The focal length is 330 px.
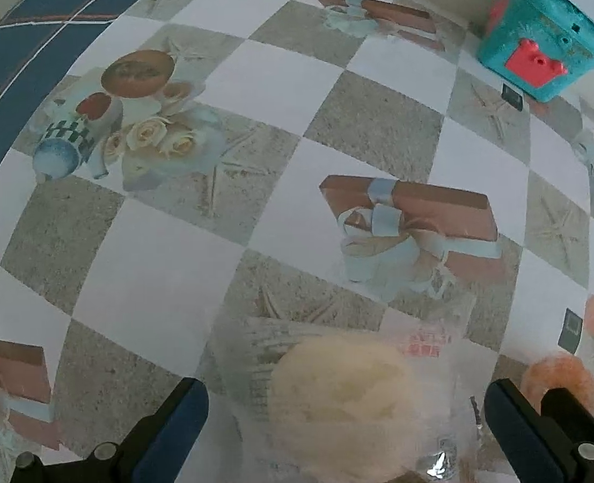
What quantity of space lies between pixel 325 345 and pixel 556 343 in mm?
143

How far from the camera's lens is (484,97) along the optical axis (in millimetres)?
189

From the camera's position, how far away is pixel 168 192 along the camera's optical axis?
14.7 centimetres

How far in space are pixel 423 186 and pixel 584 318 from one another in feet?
0.45

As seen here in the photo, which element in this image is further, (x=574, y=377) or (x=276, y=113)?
(x=276, y=113)

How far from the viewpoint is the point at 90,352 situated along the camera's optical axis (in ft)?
0.40

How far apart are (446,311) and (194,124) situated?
15.6 centimetres

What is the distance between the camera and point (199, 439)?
116 mm

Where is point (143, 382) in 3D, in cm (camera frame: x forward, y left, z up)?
(12.1, 6.8, -5.7)

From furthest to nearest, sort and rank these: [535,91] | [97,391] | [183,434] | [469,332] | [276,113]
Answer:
[535,91], [276,113], [469,332], [97,391], [183,434]

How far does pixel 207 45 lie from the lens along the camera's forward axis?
0.18 meters

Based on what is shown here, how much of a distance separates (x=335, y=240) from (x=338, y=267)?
12 millimetres

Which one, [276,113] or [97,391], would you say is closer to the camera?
[97,391]

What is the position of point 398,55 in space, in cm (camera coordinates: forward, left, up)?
(19.1, -6.2, 12.8)

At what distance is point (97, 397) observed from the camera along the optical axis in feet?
0.38

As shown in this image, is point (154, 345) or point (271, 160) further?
point (271, 160)

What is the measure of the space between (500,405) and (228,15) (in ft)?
0.87

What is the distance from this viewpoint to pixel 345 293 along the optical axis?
0.14 metres

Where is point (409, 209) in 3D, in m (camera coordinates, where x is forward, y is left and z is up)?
(0.155, -0.054, 0.016)

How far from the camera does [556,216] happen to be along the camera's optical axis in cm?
16.5

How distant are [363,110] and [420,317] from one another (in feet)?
0.38

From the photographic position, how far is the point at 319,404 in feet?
0.33

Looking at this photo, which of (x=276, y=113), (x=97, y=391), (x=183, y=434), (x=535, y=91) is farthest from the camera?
(x=535, y=91)
